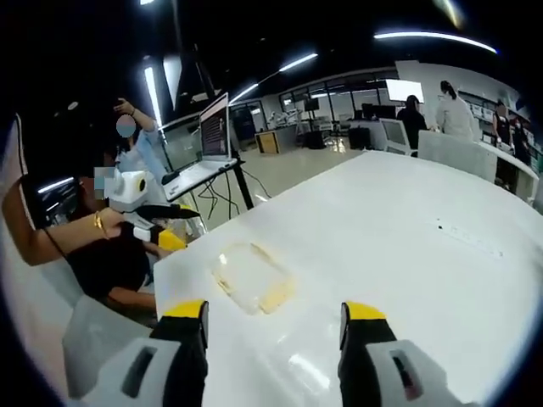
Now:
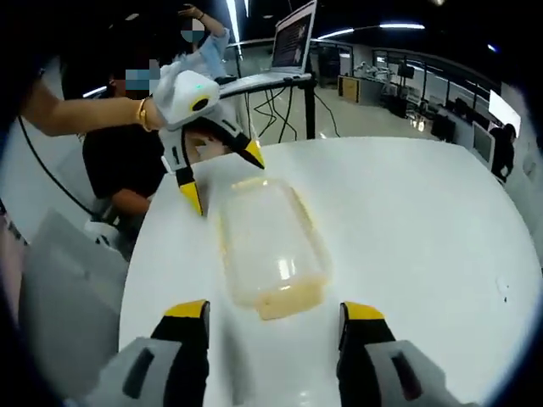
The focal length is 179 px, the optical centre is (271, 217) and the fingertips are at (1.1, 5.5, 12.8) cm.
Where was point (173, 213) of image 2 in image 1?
[177, 284]
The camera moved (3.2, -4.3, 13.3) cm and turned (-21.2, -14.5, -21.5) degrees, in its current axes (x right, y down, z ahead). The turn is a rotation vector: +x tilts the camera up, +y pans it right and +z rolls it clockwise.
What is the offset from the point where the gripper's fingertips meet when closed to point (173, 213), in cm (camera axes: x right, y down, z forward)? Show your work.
Match in image 1: (177, 284)
Lens distortion: too large to triangulate
Estimated depth ≈ 26.1 cm
Right of the camera ≈ -16.0 cm
Down from the camera ≈ -0.6 cm
Offset = (right, down, depth) - fingertips = (-16.0, -0.6, 26.1) - (1.1, 5.5, 12.8) = (-17.1, -6.1, 13.3) cm
If I closed now, would that point be between the fingertips? no
